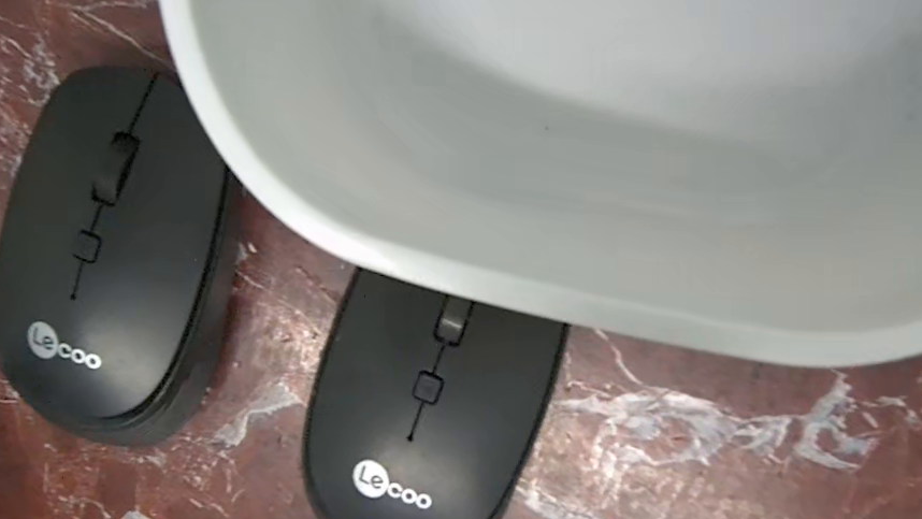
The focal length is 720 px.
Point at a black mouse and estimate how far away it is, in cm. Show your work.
Pixel: (118, 247)
Edge pixels: (83, 435), (148, 72)
Size in the image = sqrt((148 - 83)^2 + (435 - 72)^2) = 369 px
Actual size ≈ 9.0 cm
Depth = focal length * actual size / size in the image = 720 * 9.0 / 369 = 17.6 cm
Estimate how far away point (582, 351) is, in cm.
19.6
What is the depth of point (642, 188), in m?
0.175
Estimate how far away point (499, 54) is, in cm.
17.8
